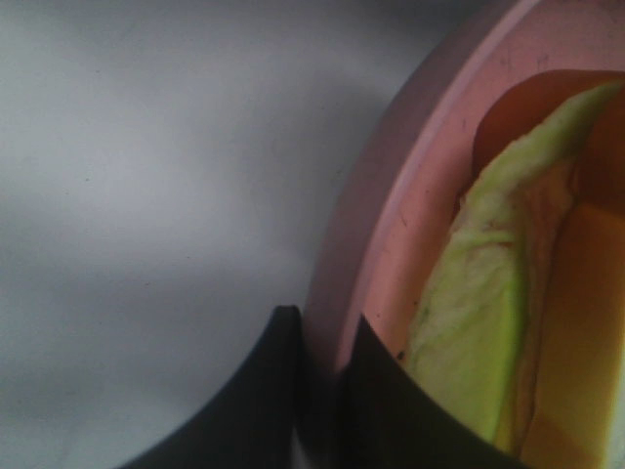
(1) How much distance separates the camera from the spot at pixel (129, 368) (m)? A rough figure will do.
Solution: ~0.24 metres.
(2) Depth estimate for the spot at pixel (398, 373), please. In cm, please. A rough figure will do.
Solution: ~9 centimetres.
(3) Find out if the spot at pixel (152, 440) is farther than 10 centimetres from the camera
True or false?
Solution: True.
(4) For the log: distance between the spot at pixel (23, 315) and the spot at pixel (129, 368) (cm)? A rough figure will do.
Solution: ~6 centimetres.
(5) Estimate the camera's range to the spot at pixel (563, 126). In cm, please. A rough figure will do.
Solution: ~12 centimetres.
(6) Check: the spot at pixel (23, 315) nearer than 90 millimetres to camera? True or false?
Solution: False.
